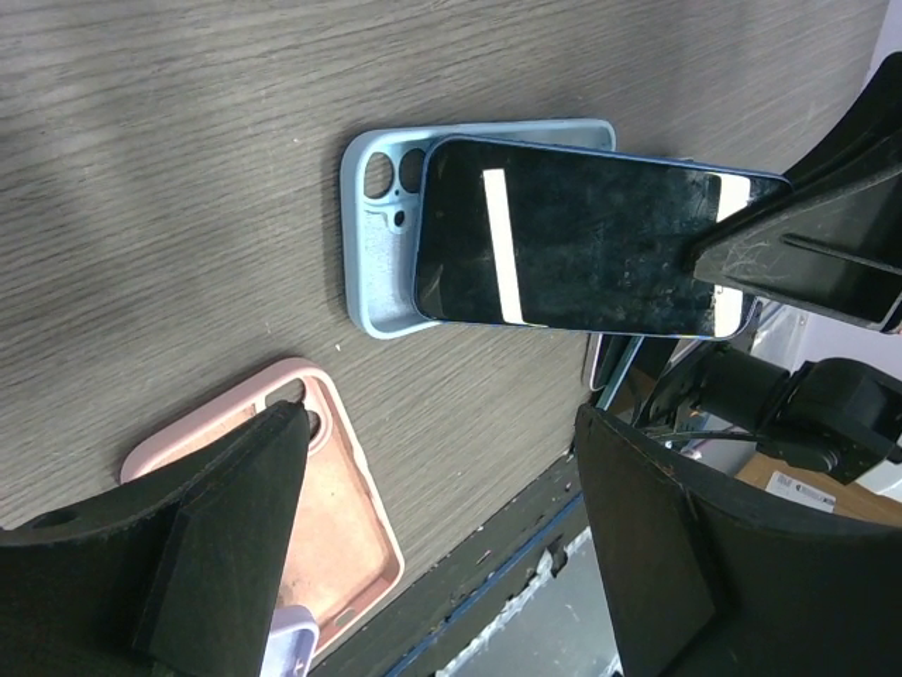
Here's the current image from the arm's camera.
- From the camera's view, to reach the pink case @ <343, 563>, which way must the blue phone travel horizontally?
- left
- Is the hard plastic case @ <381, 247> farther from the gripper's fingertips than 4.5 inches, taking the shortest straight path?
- no
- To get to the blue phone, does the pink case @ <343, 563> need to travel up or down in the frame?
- up
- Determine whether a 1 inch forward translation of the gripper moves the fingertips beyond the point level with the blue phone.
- no
